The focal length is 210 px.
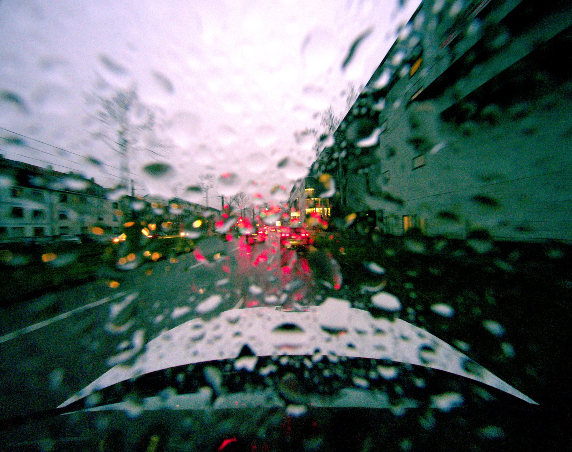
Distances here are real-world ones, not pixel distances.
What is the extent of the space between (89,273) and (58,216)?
4791 cm

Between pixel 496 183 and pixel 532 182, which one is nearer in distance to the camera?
pixel 532 182

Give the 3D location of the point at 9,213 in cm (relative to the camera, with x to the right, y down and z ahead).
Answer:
(-4143, -168, 3161)

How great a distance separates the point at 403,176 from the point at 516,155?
33.7 ft

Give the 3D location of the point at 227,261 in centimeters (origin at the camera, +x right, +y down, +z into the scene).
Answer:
(-290, 166, 991)

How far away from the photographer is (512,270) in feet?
17.6

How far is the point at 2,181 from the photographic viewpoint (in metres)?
30.8

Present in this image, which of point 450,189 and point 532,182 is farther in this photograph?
point 450,189

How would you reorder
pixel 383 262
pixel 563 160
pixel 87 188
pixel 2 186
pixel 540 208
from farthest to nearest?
pixel 87 188 > pixel 2 186 > pixel 540 208 > pixel 563 160 > pixel 383 262

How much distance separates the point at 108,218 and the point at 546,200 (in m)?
68.6

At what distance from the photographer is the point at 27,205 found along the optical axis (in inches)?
1341

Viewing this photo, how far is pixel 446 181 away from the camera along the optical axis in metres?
16.6

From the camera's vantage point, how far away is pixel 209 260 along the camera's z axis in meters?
10.1

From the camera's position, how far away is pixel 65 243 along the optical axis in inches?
1143

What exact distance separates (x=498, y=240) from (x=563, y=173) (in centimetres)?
415

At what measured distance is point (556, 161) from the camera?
33.3ft

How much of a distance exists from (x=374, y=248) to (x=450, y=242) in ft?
20.2

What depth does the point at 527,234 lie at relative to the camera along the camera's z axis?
11.4 metres

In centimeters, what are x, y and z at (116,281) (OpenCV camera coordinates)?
(-522, 169, 643)

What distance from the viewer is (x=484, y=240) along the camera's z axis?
13730 mm

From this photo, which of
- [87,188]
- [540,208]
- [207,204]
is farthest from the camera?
[87,188]

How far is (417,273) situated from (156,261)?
1057 centimetres

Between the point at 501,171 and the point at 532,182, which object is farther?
the point at 501,171
